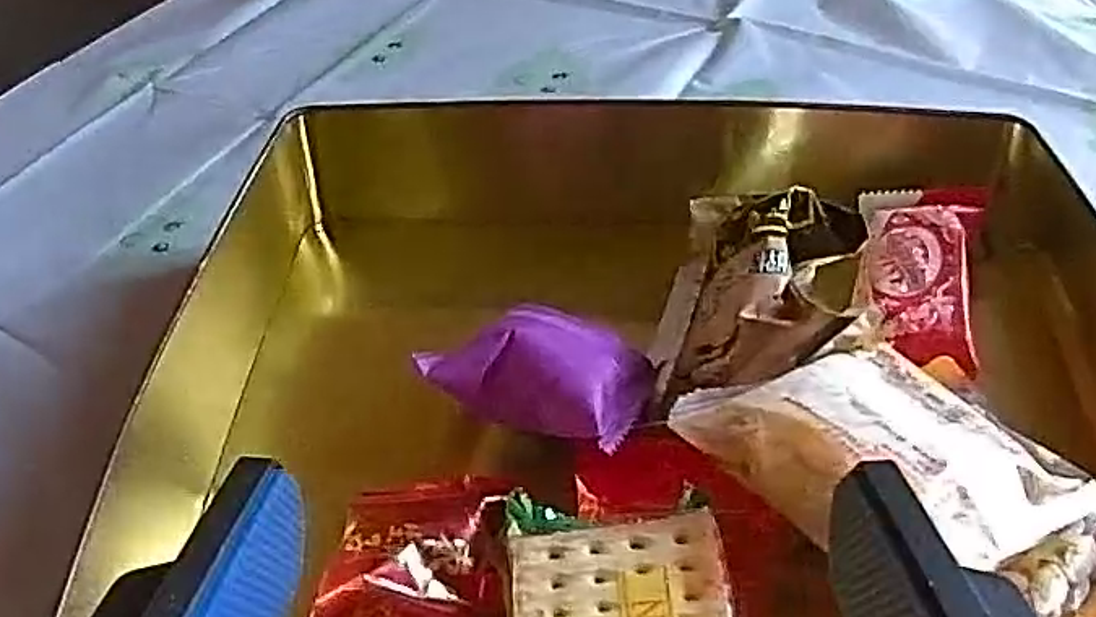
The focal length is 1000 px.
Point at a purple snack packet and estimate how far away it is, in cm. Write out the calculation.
Pixel: (546, 372)
Opposite edges: (456, 346), (647, 400)
Apparent size = √((647 - 456)² + (400 - 346)²) = 198 px
True size ≈ 5.4 cm
Depth = focal length · true size / apparent size = 1000 · 5.4 / 198 = 27.3 cm
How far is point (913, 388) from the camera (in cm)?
22.8
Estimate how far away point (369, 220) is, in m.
0.366
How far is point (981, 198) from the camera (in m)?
0.328
